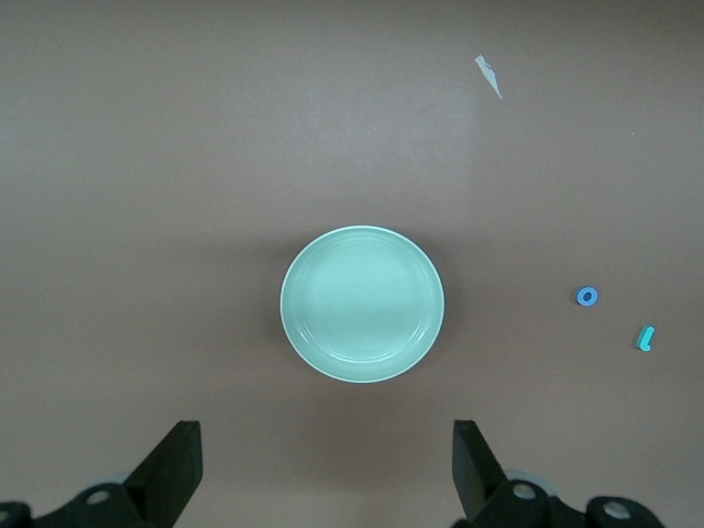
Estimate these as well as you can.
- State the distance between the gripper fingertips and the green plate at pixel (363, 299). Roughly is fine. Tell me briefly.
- About 372 millimetres straight-line.
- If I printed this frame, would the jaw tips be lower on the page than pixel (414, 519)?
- No.
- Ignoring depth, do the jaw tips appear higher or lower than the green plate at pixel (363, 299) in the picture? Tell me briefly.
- In the picture, the jaw tips appear lower than the green plate at pixel (363, 299).
